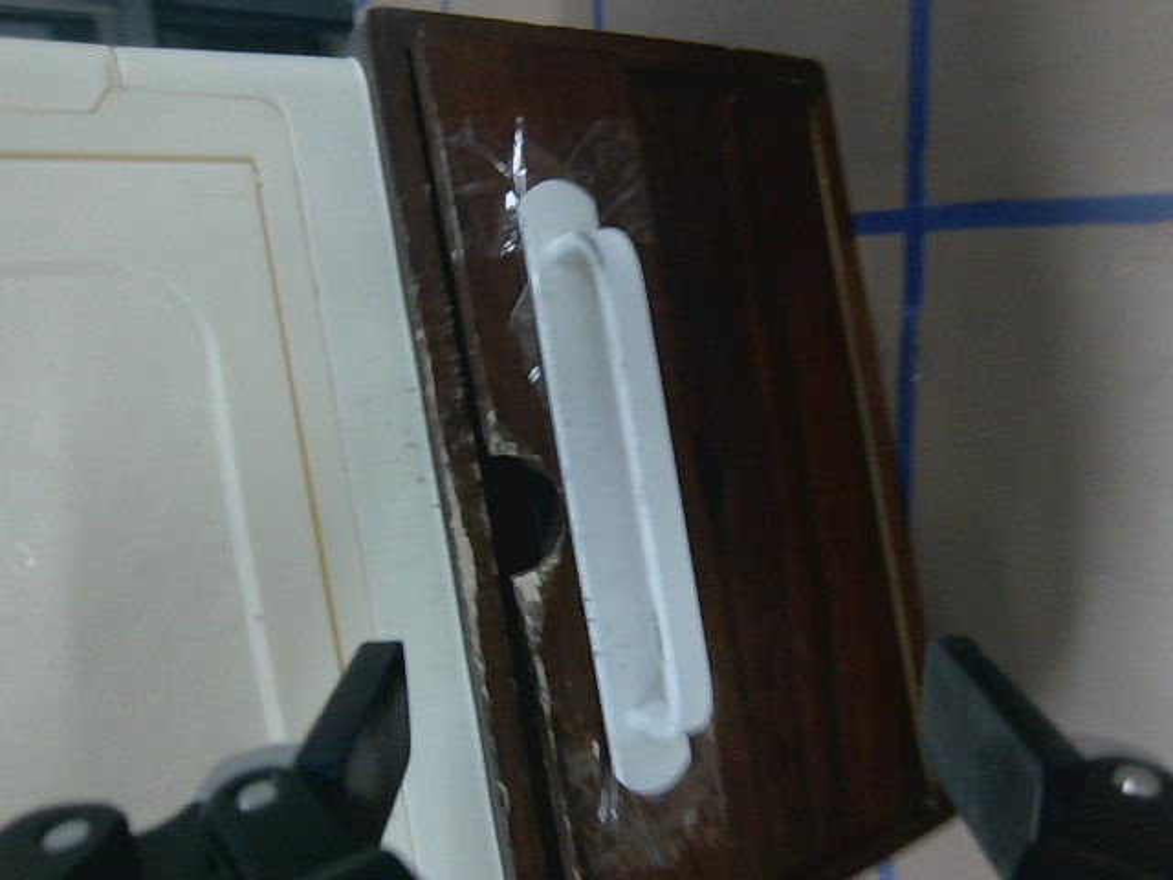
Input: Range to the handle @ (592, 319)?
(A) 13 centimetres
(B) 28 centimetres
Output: B
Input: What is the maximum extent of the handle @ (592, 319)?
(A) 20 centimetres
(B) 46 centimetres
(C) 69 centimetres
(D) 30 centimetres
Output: A
